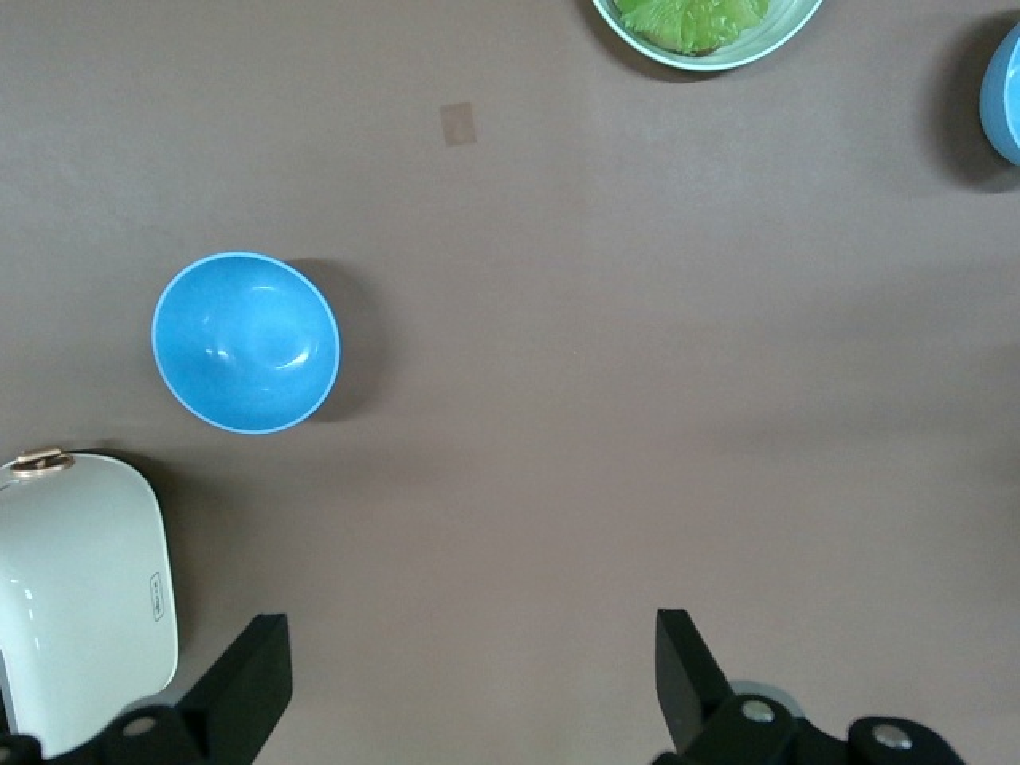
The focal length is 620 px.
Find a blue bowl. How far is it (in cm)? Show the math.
Pixel: (246, 335)
Endpoints: (246, 252), (246, 432)
Size in pixels = 432 − 252 = 180 px
Actual size ≈ 13.2 cm
Depth = focal length × actual size / size in pixels = 620 × 13.2 / 180 = 45.5 cm
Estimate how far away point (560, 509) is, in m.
0.548
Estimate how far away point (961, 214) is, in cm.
50.5
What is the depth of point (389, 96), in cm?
46.3
